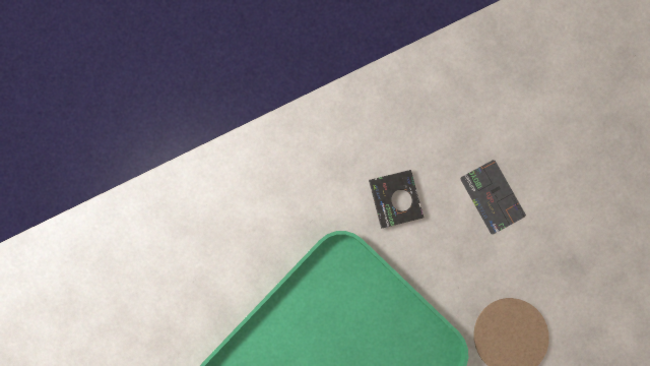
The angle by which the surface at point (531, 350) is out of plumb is 90°.
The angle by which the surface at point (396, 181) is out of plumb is 90°.
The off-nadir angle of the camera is 7°.
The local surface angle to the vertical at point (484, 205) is 90°.
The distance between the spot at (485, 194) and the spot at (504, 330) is 17.6 centimetres.
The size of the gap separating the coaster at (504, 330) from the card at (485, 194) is 8.3 centimetres.
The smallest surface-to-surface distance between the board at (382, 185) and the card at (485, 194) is 6.2 centimetres.
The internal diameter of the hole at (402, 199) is 2.8 centimetres.
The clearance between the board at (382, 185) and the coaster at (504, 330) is 13.9 centimetres.
